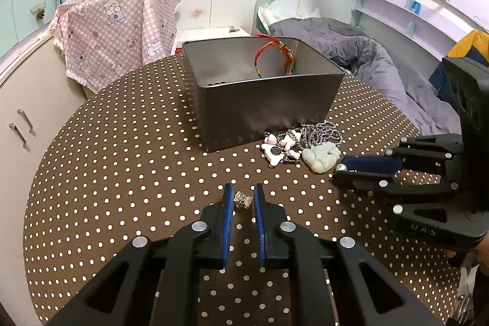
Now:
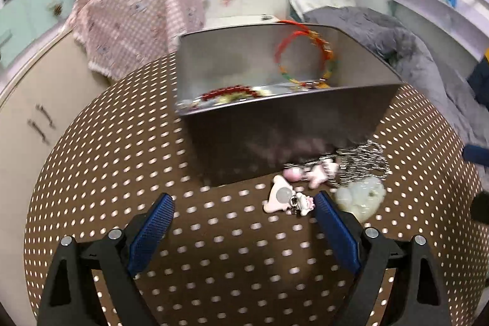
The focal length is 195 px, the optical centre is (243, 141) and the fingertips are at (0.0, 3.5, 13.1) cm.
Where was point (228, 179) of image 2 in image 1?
[221, 147]
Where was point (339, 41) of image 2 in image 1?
[298, 48]
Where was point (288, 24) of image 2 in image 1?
[265, 38]
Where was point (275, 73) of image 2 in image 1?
[251, 74]
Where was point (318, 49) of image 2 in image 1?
[284, 55]
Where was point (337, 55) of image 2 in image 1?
[296, 59]
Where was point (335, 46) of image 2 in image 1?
[295, 52]
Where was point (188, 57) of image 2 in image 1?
[191, 60]
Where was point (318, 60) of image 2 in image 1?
[283, 63]
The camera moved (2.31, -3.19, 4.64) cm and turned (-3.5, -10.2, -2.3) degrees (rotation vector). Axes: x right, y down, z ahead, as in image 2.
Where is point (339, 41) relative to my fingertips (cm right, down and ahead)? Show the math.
In image 1: (298, 48)
Lens distortion: too large to triangulate
Estimated depth ≈ 15.0 cm
Right of the camera ≈ 9.1 cm
Down from the camera ≈ -9.5 cm
Offset = (right, down, depth) - fingertips = (9.1, -9.5, 15.0) - (0.0, 3.5, 13.1) = (9.1, -13.0, 1.9) cm
Is that point where the fingertips would close? no
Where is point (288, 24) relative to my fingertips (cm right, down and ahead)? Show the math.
In image 1: (265, 38)
Lens distortion: too large to triangulate
Estimated depth ≈ 14.1 cm
Right of the camera ≈ 3.9 cm
Down from the camera ≈ -10.0 cm
Offset = (right, down, depth) - fingertips = (3.9, -10.0, 14.1) - (0.0, 3.5, 13.1) = (3.9, -13.5, 1.0) cm
Is that point where the fingertips would close? no
